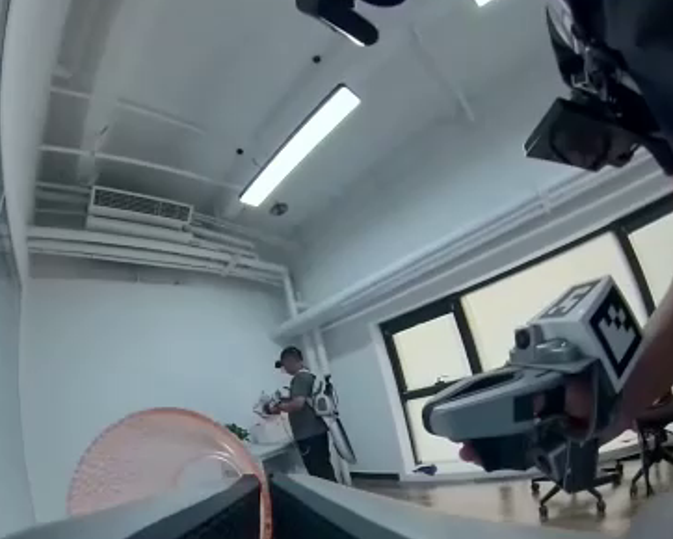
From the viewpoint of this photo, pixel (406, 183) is 308.2cm away.
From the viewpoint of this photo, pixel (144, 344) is 207.3cm away.
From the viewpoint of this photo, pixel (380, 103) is 256.1cm away.
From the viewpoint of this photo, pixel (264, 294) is 360.6cm away.
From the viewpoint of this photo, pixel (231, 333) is 289.9cm away.
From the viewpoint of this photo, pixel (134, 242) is 205.8cm away.
